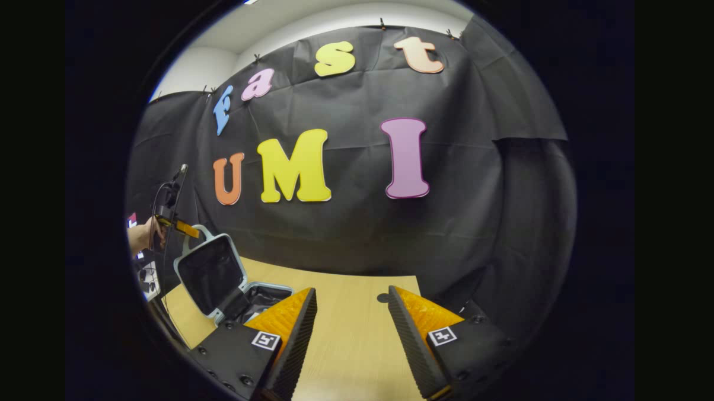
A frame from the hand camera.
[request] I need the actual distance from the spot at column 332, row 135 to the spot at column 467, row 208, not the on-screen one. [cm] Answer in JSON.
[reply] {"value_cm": 60.2}
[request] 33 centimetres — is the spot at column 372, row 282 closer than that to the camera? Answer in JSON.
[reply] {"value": false}
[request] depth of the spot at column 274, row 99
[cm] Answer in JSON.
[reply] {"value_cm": 68.7}
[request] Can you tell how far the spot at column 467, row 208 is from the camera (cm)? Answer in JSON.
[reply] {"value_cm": 67.4}
